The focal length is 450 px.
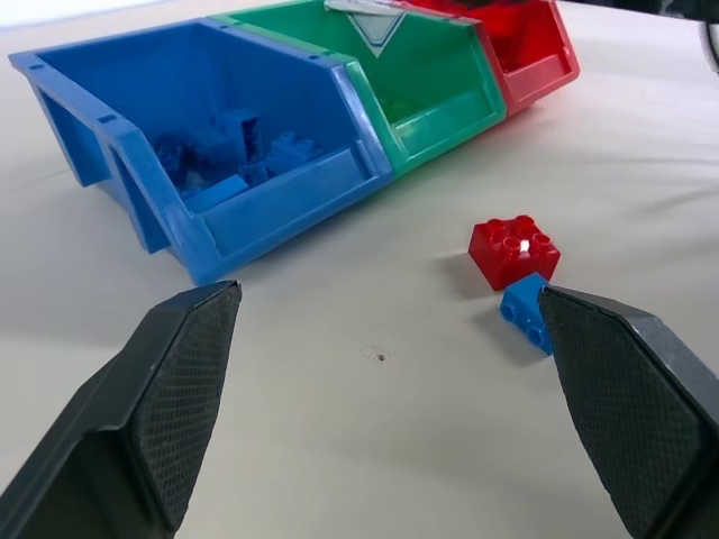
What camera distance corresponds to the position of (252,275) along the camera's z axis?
227mm

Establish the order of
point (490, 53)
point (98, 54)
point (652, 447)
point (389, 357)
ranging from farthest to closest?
point (490, 53), point (98, 54), point (389, 357), point (652, 447)

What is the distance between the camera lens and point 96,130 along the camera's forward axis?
18.1 cm

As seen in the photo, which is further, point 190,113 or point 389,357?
point 190,113

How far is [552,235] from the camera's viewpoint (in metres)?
0.25

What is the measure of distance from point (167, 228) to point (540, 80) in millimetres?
306

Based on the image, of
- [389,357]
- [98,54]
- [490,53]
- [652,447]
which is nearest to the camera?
[652,447]

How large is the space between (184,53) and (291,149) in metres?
0.10

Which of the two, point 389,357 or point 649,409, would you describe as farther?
point 389,357

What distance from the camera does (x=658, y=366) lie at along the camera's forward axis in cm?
6.5

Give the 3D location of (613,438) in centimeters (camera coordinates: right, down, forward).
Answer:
(4.3, 2.8, 7.3)

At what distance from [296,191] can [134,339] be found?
0.15 meters

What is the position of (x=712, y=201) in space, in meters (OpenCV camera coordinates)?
(0.223, -0.044, 0.275)

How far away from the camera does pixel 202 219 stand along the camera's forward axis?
186mm

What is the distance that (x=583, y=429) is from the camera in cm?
8.3

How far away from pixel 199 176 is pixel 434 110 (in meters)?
0.15

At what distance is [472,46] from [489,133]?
0.07 m

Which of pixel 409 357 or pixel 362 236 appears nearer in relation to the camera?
pixel 409 357

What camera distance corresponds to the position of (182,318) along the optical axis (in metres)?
0.07

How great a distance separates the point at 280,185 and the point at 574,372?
15.7 centimetres

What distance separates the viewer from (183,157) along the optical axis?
0.942 feet

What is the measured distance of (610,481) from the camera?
74 millimetres

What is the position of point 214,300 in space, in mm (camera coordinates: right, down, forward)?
(-28, 6, 86)
